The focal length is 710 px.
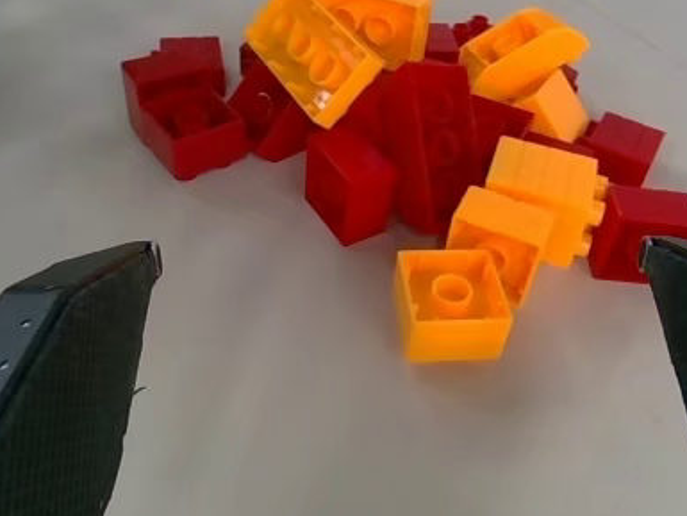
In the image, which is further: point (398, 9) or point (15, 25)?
point (15, 25)

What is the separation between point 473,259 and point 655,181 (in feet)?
0.391

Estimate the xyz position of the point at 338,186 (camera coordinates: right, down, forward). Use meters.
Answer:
(-0.002, -0.026, 0.249)

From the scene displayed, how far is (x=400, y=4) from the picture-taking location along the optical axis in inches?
10.55

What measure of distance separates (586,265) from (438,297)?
0.241 ft

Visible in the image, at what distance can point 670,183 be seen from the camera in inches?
11.72

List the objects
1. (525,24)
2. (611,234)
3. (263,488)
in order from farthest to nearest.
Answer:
(525,24), (611,234), (263,488)

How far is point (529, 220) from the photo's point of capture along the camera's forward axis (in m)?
0.233

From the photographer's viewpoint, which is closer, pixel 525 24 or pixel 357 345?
pixel 357 345

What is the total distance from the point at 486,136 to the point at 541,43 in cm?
5.5

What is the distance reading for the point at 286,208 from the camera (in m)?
0.277

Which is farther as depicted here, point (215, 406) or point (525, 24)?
point (525, 24)

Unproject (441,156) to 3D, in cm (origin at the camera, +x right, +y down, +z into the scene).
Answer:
(3.5, -3.6, 24.6)

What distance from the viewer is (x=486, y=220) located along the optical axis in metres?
0.231

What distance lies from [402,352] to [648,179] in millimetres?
149

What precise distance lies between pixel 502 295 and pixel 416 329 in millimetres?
30

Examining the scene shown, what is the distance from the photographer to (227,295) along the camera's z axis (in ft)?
0.800

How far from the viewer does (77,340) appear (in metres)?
0.075

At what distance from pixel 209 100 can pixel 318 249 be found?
7.8cm

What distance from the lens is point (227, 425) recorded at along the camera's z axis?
208 mm

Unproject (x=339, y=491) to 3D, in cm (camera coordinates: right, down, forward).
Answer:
(-0.1, 6.3, 19.5)

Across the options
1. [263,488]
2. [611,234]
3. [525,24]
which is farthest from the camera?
[525,24]

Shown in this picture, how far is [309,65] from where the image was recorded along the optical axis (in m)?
0.263
